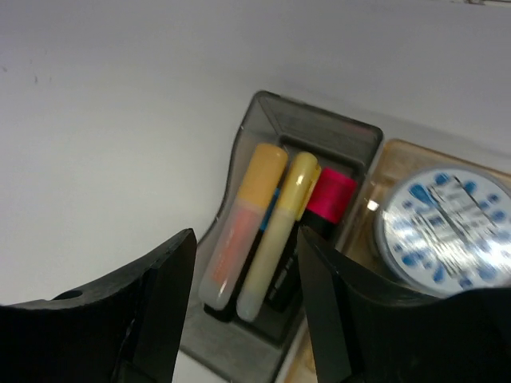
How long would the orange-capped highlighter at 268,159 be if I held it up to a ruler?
117 millimetres
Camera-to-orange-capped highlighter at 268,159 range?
212 millimetres
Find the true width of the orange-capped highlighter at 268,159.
22 millimetres
